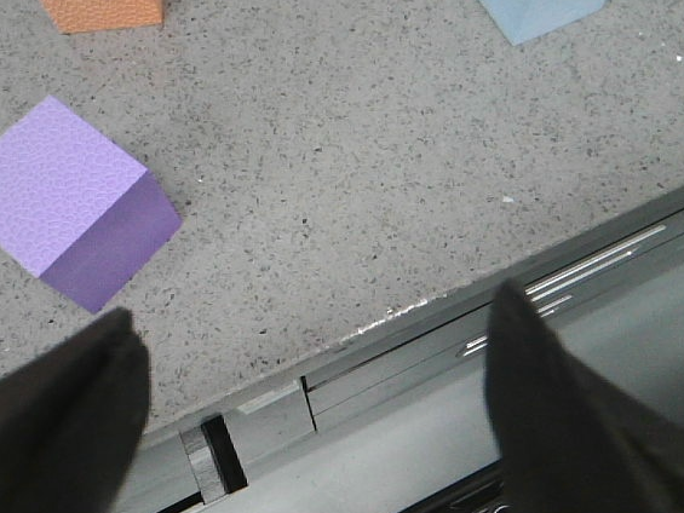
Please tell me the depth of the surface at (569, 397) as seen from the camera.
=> about 9.1 cm
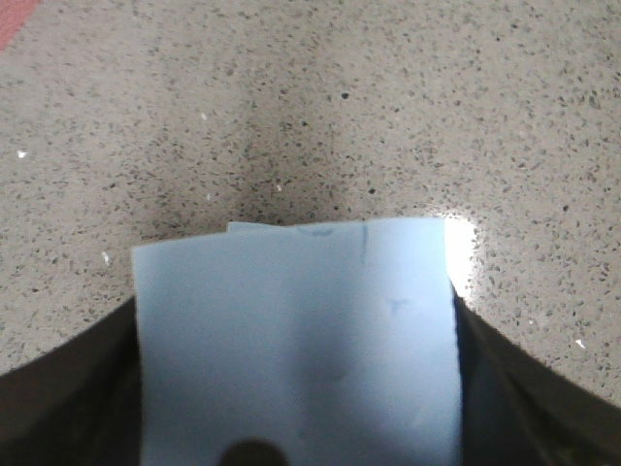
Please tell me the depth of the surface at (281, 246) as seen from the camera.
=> about 9.1 cm
